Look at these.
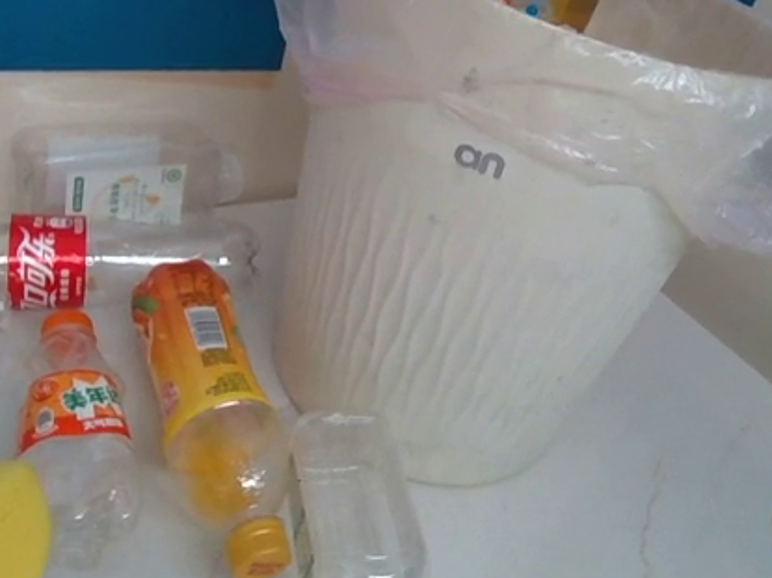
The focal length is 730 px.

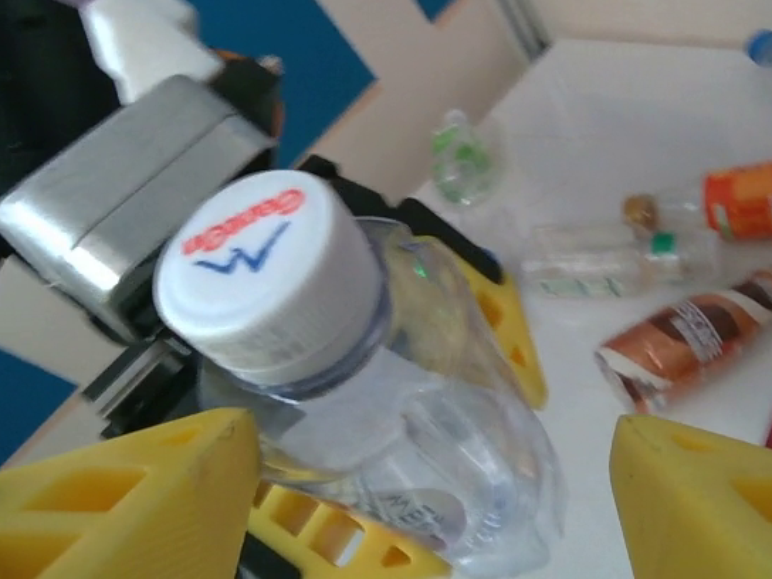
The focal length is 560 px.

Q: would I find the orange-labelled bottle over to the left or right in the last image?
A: right
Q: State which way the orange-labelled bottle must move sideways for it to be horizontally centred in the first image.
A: right
